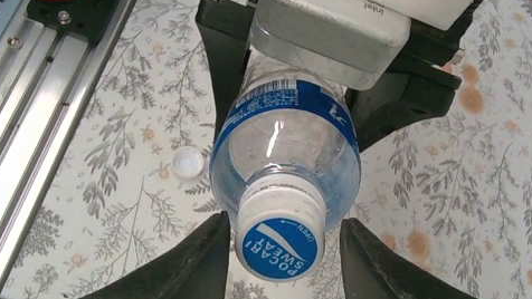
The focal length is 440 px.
To put a marker next to the blue-label bottle at x=287, y=140 on the side nearest the loose white cap at x=189, y=164, should it go on the right or left of the blue-label bottle at x=287, y=140 in the photo?
[1] left [2] right
Answer: [1]
If you traced a finger across the picture starting from its right side, would it hit the blue-label bottle at x=287, y=140 after the loose white cap at x=189, y=164?
[1] yes [2] no
Answer: [2]
If the loose white cap at x=189, y=164 is ranked as less distant from the camera than the blue-label bottle at x=287, y=140, is that ranking wrong or correct?
[1] correct [2] wrong
Answer: [2]
